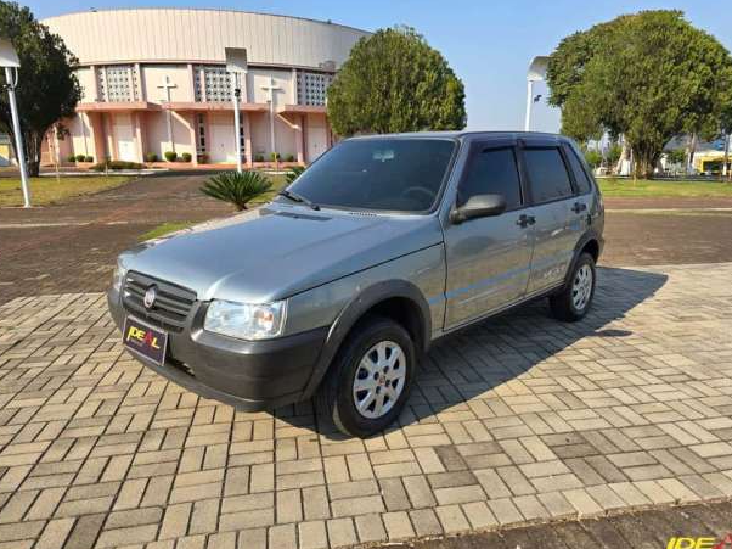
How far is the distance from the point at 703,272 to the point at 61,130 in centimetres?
4057

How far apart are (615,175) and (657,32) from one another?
15906mm

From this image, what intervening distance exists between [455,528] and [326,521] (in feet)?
2.06

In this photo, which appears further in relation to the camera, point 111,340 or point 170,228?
point 170,228

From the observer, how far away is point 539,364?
4.35 metres

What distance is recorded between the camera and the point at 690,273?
308 inches

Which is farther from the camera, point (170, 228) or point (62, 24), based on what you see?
point (62, 24)

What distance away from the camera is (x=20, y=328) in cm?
524

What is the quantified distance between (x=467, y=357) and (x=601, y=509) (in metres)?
1.97

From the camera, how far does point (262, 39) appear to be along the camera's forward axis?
167 ft

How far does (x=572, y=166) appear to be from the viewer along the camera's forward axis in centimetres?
506

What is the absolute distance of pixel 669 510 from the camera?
8.46 feet

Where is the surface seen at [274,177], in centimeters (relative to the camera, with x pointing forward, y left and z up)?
(3252, 590, 627)

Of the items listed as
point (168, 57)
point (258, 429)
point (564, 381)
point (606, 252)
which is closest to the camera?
point (258, 429)

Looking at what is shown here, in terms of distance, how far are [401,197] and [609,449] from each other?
2109 mm

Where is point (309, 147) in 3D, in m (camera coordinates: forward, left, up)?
(54.63, 6.11, 13.71)

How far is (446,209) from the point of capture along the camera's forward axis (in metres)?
3.45

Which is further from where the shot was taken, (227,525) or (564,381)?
(564,381)

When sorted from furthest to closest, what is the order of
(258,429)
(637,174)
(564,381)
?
(637,174), (564,381), (258,429)

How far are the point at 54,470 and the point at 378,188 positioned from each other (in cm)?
273

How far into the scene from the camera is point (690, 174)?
5349 centimetres

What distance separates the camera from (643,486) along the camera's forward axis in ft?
9.04

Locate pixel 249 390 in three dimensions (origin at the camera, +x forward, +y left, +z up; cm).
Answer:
(260, 59, -59)
